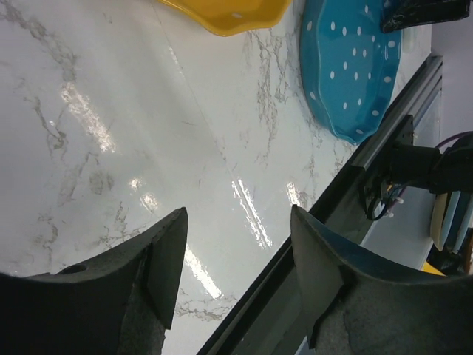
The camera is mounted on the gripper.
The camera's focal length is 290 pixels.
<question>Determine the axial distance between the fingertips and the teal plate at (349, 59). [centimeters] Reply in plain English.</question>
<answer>Ignoring sideways offset, the teal plate at (349, 59) is ahead of the fingertips along the tool axis by 21.0 cm.</answer>
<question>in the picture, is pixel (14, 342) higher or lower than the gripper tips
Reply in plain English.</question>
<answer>In the picture, pixel (14, 342) appears lower than the gripper tips.</answer>
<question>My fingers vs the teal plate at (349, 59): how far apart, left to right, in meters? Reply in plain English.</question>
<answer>Taken left-right from the claw, the teal plate at (349, 59) is located 0.117 m to the right.</answer>
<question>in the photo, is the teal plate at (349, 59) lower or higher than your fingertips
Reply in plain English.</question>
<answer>The teal plate at (349, 59) is higher in the photo.</answer>
